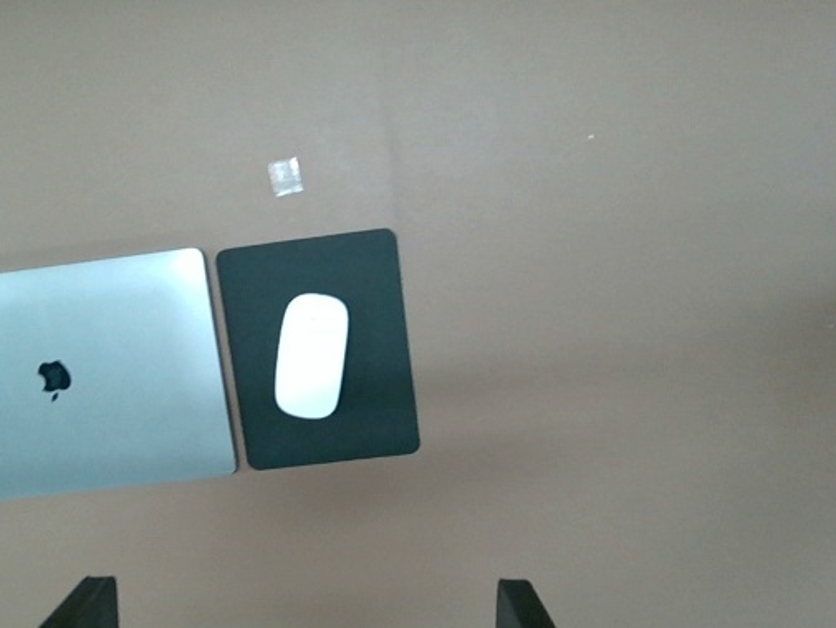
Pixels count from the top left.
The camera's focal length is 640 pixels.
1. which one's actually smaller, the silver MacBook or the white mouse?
the white mouse
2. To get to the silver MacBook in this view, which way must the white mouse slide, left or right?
left
